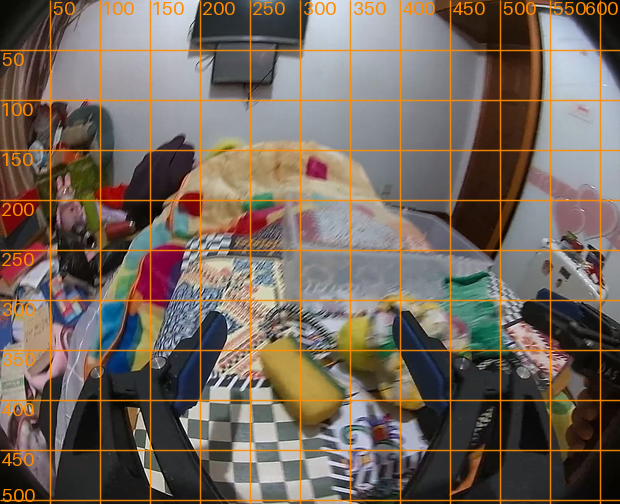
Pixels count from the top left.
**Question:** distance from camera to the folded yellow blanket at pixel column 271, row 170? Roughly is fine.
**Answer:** 30 in

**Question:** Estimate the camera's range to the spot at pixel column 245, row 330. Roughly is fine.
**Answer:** 8 in

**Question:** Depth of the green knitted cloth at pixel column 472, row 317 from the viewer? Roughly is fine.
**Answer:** 6 in

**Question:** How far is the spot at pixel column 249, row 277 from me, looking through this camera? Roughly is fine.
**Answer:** 10 in

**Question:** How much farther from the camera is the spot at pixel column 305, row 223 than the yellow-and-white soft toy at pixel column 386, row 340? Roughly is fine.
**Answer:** 9 in

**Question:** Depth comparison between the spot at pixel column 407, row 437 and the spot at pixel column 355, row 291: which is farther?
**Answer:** the spot at pixel column 355, row 291

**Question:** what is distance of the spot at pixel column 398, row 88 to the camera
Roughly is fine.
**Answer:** 56 in

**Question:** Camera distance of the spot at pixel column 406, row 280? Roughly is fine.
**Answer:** 9 in

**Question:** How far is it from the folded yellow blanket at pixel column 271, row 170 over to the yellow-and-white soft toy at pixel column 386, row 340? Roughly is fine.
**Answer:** 29 in

